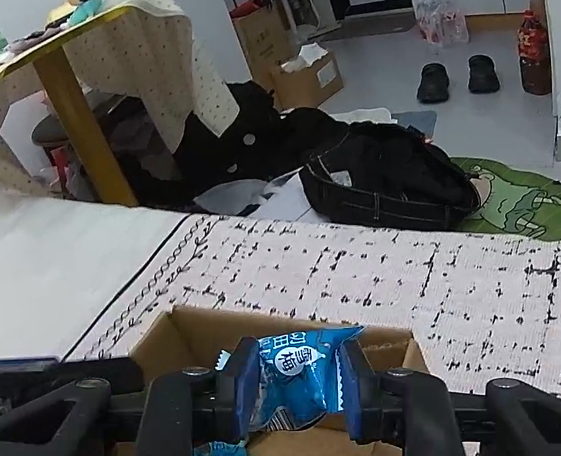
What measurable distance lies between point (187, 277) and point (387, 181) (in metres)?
0.66

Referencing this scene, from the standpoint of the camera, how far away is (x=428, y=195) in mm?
1037

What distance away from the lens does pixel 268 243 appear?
47.9 cm

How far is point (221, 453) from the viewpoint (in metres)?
0.27

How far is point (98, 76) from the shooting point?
4.157 feet

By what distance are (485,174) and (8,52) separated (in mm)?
1154

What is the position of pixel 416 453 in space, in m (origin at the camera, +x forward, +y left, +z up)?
(0.066, -0.020, -0.034)

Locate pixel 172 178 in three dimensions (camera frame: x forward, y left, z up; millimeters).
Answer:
(1527, 344, 156)

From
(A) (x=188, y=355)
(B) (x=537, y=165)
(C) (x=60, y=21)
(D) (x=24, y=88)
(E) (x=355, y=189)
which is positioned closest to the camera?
(A) (x=188, y=355)

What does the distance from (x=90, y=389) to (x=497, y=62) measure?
2.03 meters

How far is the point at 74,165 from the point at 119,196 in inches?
18.93

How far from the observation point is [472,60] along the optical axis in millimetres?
1632

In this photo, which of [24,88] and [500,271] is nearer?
[500,271]

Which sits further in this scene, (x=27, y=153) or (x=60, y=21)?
(x=27, y=153)

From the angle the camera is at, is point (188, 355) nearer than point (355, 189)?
Yes

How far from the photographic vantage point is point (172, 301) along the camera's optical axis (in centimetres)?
46.3

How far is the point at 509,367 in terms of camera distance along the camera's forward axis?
0.28 m

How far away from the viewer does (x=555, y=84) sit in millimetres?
1089

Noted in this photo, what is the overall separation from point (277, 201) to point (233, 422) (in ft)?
3.53

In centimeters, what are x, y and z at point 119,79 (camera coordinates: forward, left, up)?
(125.1, 44.4, 40.7)

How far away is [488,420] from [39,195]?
991 mm

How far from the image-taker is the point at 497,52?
6.090 feet

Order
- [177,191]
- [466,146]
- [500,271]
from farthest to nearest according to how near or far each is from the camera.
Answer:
1. [177,191]
2. [466,146]
3. [500,271]
